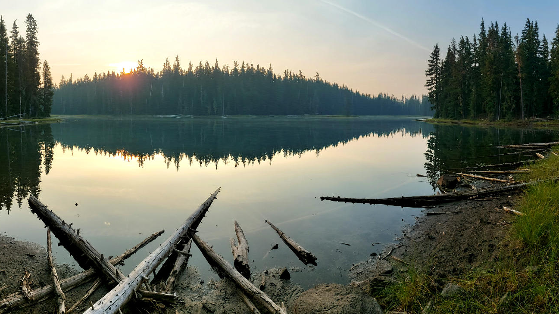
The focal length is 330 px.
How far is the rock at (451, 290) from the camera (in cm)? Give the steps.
Edge pixels: (440, 294), (461, 287)
Actual span ≈ 34.1 cm
Span in the image = sqrt((461 - 440)^2 + (294 - 287)^2) = 22 px
Depth = focal length * actual span / span in the image = 330 * 34.1 / 22 = 511.5 cm
